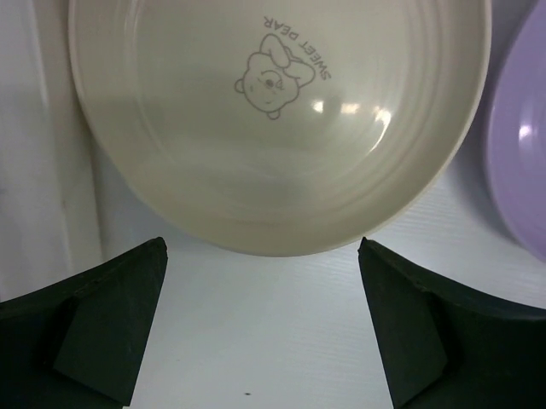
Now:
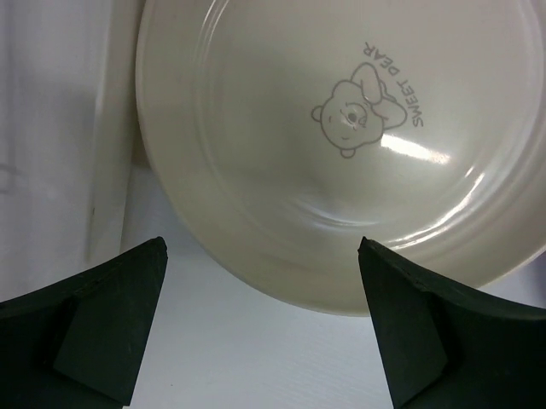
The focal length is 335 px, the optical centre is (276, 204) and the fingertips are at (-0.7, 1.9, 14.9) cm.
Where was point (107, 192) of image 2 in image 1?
[74, 188]
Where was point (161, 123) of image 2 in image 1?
[108, 119]
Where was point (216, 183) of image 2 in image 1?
[169, 164]
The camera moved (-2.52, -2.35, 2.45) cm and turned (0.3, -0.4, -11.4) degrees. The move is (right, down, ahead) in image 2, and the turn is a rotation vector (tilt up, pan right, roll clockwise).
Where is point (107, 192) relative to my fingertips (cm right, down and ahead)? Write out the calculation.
In image 1: (74, 188)
Lens distortion: small
Without the rotation = (74, 188) rotated by (-0.3, 0.4, 11.4) degrees = (84, 151)
Disparity in y = 151 - 192 = -41 px
Pixels from centre = 151 - 204 = -53 px
Depth = (focal length * move down - pixels from centre * move ahead) / disparity = (335 * (-2.35) - (-53) * 2.45) / (-41) = (-787.25 - (-129.85)) / (-41) = -657.4 / (-41) = 16.0 cm
Right of the camera = (x - centre x) * depth / focal length = (107 - 276) * 16.0 / 335 = -8.1 cm
Down from the camera = (y - centre y) * depth / focal length = (192 - 204) * 16.0 / 335 = -0.6 cm
From the fingertips = (right, down, depth) - fingertips = (-8.1, -0.6, 16.0) - (-0.7, 1.9, 14.9) = (-7.4, -2.5, 1.1) cm
Between the fingers? no
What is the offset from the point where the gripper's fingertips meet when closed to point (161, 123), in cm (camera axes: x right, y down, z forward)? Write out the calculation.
In image 1: (108, 119)
Lens distortion: small
Without the rotation = (108, 119) rotated by (-0.3, 0.4, 11.4) degrees = (131, 90)
Disparity in y = 90 - 123 = -33 px
Pixels from centre = 90 - 204 = -114 px
Depth = (focal length * move down - pixels from centre * move ahead) / disparity = (335 * (-2.35) - (-114) * 2.45) / (-33) = (-787.25 - (-279.3)) / (-33) = -507.95 / (-33) = 15.4 cm
Right of the camera = (x - centre x) * depth / focal length = (161 - 276) * 15.4 / 335 = -5.3 cm
Down from the camera = (y - centre y) * depth / focal length = (123 - 204) * 15.4 / 335 = -3.7 cm
From the fingertips = (right, down, depth) - fingertips = (-5.3, -3.7, 15.4) - (-0.7, 1.9, 14.9) = (-4.6, -5.6, 0.5) cm
Between the fingers? no
